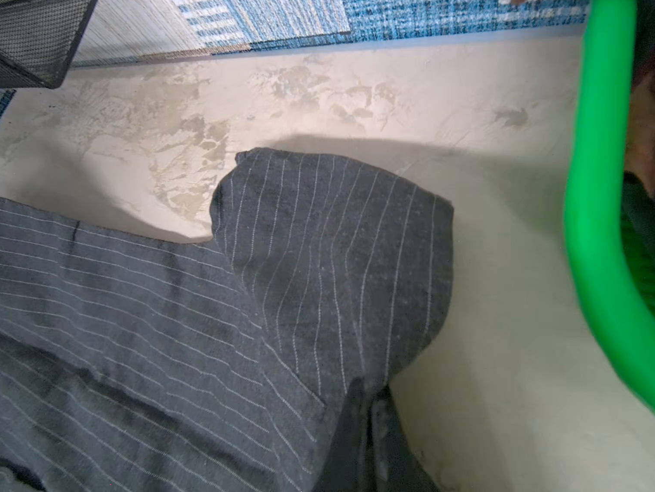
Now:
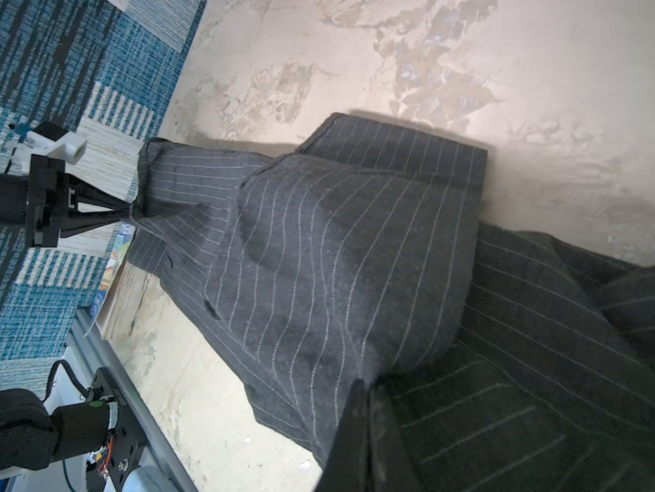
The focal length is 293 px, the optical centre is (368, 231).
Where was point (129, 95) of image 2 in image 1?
out of view
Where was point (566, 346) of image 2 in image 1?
out of view
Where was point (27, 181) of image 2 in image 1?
out of view
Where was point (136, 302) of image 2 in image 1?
out of view
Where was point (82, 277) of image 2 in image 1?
out of view
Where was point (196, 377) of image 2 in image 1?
out of view
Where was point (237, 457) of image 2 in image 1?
out of view
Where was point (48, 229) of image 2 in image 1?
out of view
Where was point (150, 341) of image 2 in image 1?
out of view
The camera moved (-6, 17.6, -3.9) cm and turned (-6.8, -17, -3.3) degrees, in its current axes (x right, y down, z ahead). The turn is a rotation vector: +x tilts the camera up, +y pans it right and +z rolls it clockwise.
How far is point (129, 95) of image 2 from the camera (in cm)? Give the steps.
Same point in image 1: out of view, so can't triangulate
Depth ≈ 62.2 cm
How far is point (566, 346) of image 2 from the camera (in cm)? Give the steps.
Same point in image 1: out of view, so can't triangulate
Depth ≈ 15.4 cm
